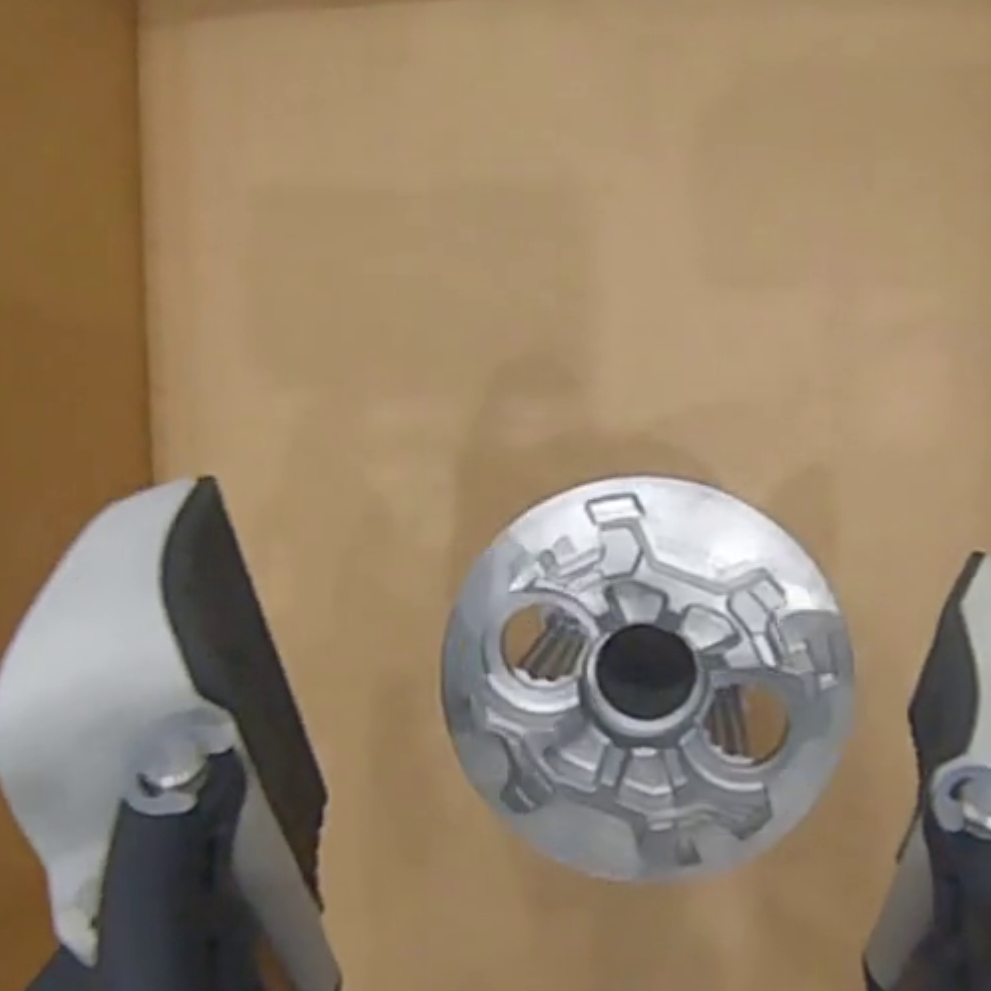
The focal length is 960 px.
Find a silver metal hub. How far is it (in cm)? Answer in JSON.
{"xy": [646, 678], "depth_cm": 13.6}
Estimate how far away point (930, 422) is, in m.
0.173
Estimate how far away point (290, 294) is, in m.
0.189
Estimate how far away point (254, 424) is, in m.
0.193
